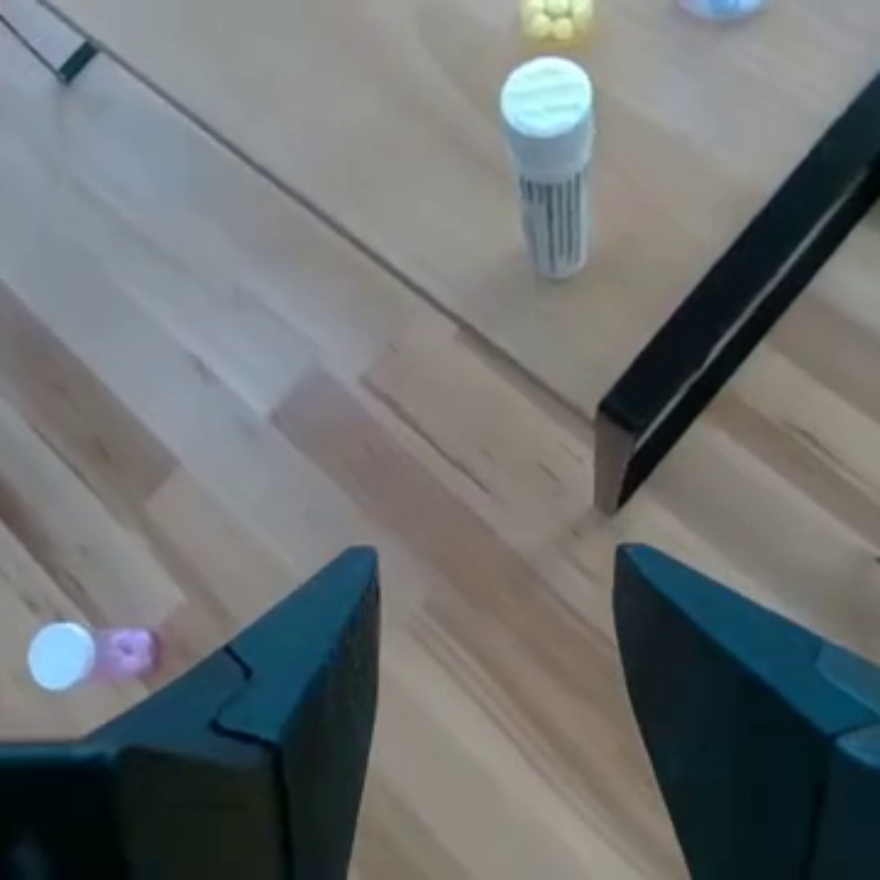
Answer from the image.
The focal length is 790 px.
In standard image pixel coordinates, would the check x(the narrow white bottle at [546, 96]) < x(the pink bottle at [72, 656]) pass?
No.
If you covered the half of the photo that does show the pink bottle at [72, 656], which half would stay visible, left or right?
Right.
